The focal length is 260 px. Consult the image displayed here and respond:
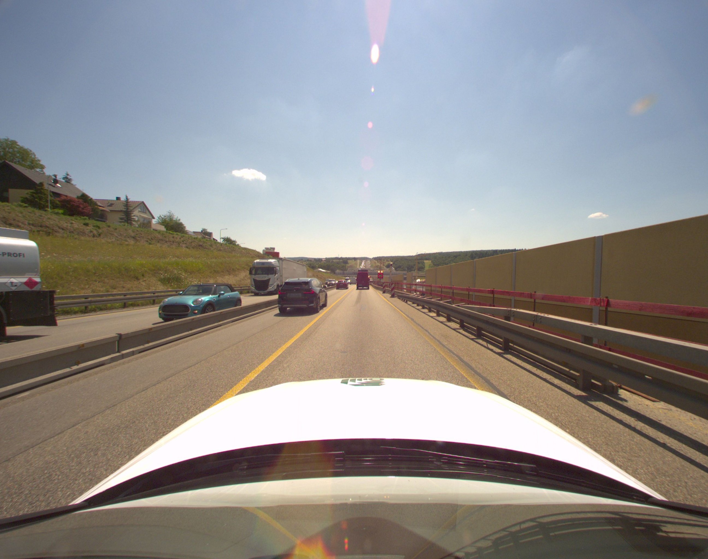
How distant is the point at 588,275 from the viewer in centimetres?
938

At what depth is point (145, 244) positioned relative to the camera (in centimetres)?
4488

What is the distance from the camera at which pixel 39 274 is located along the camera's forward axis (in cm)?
739

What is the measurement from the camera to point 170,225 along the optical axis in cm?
7954

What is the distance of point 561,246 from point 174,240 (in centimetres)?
6193

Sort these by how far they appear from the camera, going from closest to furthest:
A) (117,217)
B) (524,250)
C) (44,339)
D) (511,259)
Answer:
(44,339), (524,250), (511,259), (117,217)

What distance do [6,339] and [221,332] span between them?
16.1ft

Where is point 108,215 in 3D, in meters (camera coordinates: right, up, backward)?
(-60.00, 14.84, -63.41)

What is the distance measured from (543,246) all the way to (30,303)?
1787cm

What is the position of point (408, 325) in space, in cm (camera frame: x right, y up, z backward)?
(160, -152, -863)

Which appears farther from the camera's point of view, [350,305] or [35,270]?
[350,305]

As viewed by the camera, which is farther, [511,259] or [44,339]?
[511,259]

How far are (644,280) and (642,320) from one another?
1.14 meters

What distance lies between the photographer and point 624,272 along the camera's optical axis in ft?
26.5

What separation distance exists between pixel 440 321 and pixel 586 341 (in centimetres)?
574

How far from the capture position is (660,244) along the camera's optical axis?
7093 mm

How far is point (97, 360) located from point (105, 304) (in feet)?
38.4

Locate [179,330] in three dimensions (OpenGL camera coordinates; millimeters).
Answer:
(-4770, -1377, -7039)

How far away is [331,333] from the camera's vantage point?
7505 millimetres

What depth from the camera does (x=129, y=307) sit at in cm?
1480

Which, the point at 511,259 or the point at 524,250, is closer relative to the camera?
the point at 524,250

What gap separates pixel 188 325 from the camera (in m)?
7.39

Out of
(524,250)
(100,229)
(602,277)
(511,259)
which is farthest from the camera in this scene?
(100,229)
